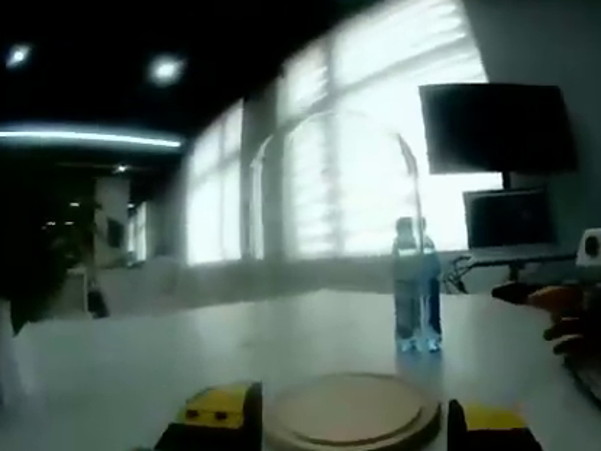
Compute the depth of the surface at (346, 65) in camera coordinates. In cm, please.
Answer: Approximately 216.4 centimetres.
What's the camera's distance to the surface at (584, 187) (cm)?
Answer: About 86.6 centimetres.
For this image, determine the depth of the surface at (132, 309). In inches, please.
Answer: Close to 47.2 inches.
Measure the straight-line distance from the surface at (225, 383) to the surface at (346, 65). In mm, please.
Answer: Around 2361 millimetres, point to point.
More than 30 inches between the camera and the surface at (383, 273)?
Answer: Yes.
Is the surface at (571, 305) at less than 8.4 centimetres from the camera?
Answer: No.
